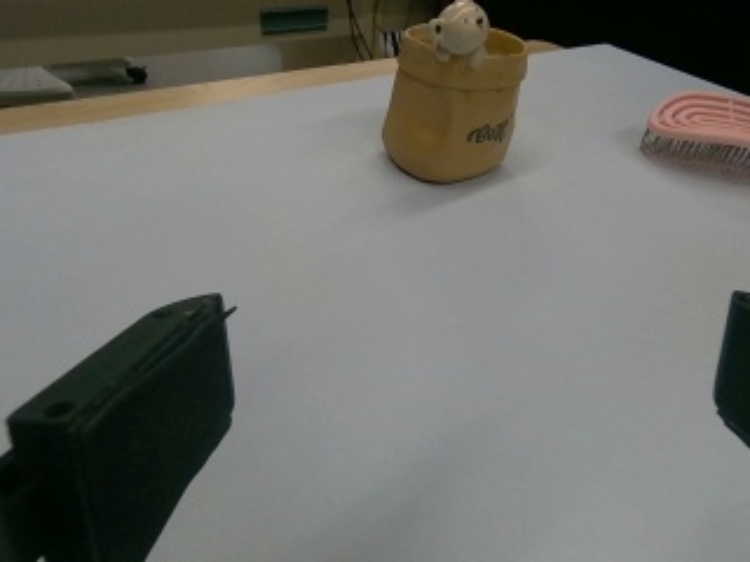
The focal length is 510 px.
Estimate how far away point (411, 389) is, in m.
0.195
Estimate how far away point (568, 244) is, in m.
0.285
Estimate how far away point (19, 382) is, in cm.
17.7
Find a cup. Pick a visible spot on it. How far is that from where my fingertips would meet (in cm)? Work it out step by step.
Where the fingertips would meet: at (463, 314), depth: about 11.4 cm
Cup: at (455, 104), depth: about 28.7 cm
Ahead = object depth - fingertip depth = 28.7 - 11.4 = 17.3 cm
Right of the fingertips: about 1.1 cm
Down from the fingertips: about -10.8 cm
Total distance = sqrt(ahead^2 + right^2 + down^2) = sqrt(17.3^2 + 1.1^2 + (-10.8)^2) = 20.4 cm
